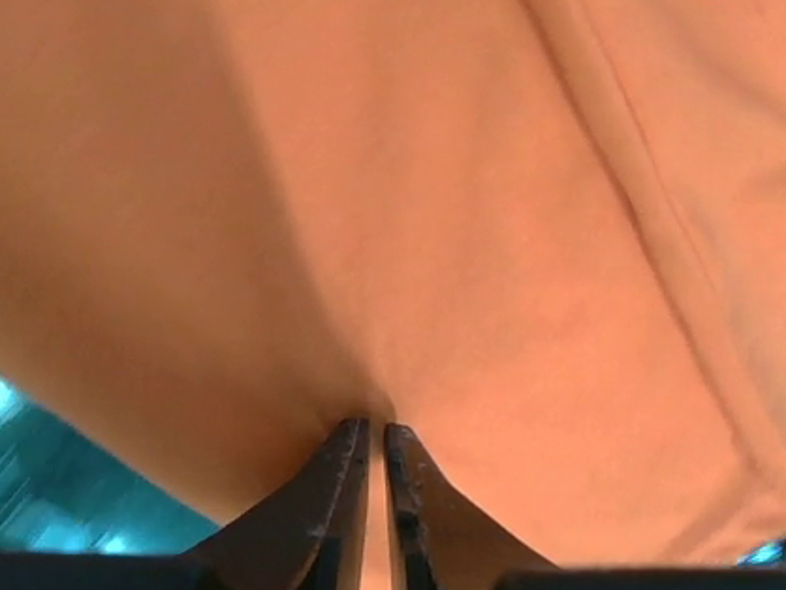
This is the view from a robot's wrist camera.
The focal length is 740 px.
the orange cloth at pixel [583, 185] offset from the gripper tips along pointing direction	3.7 cm
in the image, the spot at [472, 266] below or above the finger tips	above
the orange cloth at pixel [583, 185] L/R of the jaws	right
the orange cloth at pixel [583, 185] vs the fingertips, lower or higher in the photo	higher
